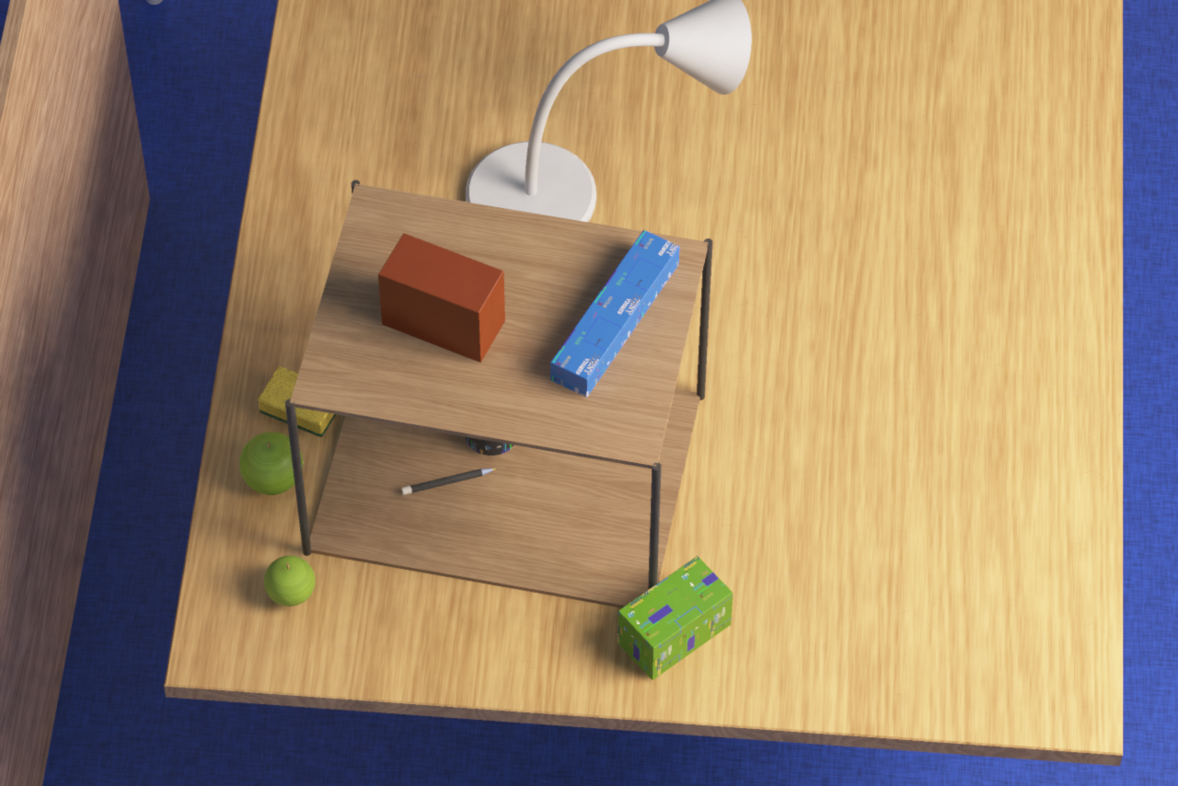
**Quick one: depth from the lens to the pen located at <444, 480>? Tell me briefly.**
It's about 4.42 m away.

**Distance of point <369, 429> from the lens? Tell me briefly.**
4.47 m.

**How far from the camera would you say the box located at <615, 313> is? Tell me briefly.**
The box located at <615, 313> sits about 4.14 m away.

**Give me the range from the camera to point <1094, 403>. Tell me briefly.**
Point <1094, 403> sits about 4.50 m away.

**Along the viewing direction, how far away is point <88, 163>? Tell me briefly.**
Its depth is about 4.99 m.

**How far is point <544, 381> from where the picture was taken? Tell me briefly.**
4.13 m, roughly.

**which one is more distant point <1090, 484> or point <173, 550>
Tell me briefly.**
Point <173, 550> is farther.

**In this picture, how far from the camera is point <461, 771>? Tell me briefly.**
4.97 m from the camera.

